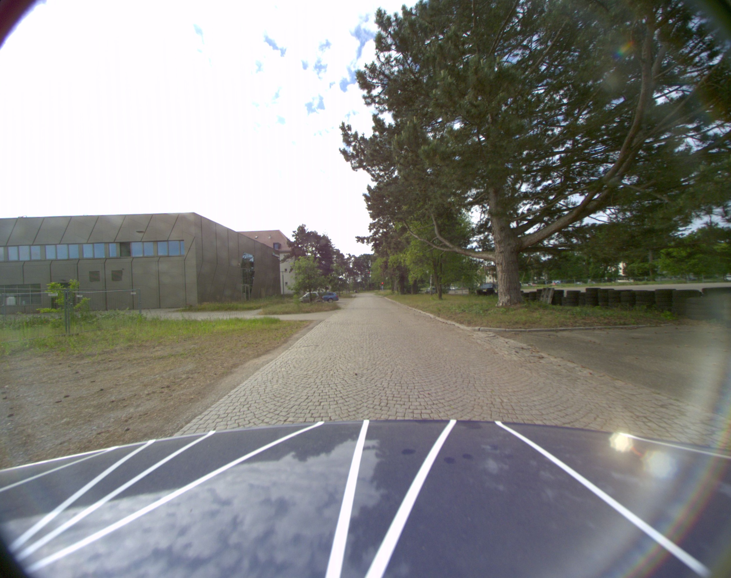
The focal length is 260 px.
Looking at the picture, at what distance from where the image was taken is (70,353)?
7.86m

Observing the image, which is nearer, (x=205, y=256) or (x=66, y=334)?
(x=66, y=334)

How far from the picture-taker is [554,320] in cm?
918

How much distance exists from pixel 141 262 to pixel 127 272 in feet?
5.82

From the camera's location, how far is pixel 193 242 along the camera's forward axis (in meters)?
26.6

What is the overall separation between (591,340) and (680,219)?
12.3 ft

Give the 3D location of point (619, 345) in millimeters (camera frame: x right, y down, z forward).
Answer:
(6526, 1375, 6630)

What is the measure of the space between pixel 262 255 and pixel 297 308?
94.5 feet

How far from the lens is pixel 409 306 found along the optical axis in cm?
2125

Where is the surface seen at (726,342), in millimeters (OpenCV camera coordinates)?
(9029, 1267, 6438)

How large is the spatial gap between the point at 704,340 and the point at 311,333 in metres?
11.7

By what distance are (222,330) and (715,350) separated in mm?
14622

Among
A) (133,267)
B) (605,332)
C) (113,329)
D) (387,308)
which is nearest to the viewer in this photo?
(605,332)

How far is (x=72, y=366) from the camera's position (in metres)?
6.39

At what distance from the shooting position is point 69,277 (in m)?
26.6

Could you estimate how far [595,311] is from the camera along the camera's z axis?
480 inches

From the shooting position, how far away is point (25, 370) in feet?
20.0

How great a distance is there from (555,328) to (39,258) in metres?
48.2

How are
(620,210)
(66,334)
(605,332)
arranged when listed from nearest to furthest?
(620,210)
(605,332)
(66,334)

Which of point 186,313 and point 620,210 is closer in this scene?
point 620,210

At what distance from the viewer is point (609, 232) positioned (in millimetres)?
7491

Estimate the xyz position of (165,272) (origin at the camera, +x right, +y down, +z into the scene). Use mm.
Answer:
(-20949, -1976, 26692)

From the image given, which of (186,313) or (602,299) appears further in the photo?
(186,313)
